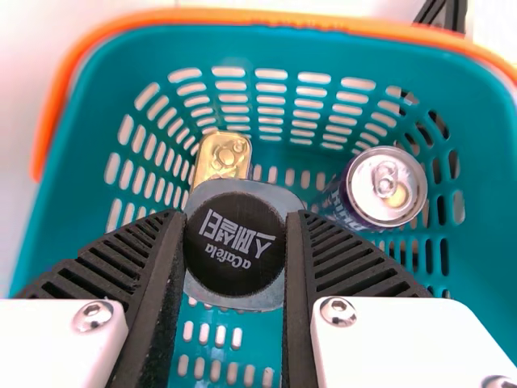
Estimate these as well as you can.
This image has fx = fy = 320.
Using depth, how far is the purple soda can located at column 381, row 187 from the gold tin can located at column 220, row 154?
16.9 centimeters

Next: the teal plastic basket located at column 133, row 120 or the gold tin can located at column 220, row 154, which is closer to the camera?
the teal plastic basket

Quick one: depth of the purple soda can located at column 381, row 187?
21.0 centimeters

